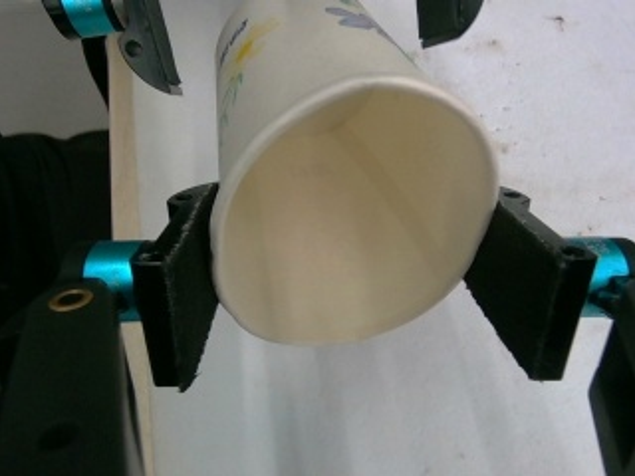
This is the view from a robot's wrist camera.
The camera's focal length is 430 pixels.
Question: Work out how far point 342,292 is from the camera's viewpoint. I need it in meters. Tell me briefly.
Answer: From the viewpoint of this photo, point 342,292 is 0.101 meters away.

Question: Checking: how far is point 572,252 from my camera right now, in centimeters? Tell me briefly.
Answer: From the lens, point 572,252 is about 7.3 centimeters away.

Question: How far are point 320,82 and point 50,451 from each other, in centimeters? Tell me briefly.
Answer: A straight line from point 320,82 to point 50,451 would be 6.1 centimeters long.

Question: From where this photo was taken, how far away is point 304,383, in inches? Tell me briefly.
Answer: From the viewpoint of this photo, point 304,383 is 6.7 inches away.

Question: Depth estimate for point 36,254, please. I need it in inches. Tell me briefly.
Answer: From the lens, point 36,254 is about 10.7 inches away.

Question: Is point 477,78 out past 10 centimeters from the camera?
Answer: Yep

